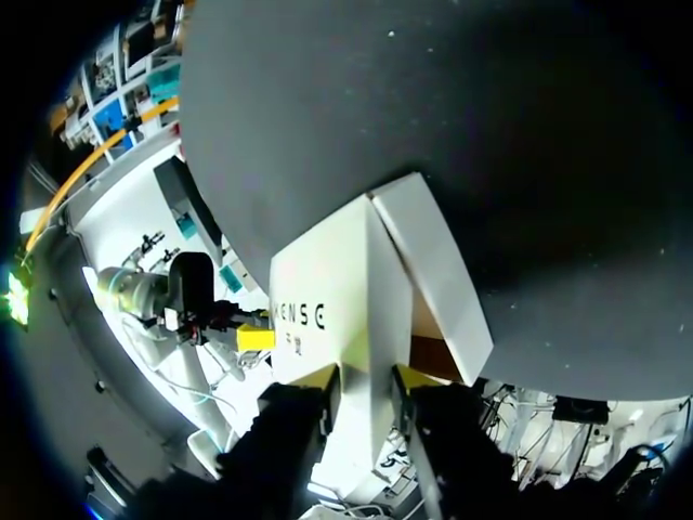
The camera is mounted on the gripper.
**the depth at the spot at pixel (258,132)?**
0.181 m

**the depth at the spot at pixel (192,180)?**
0.952 m

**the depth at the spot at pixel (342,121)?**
0.119 m

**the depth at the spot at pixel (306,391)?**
0.075 m

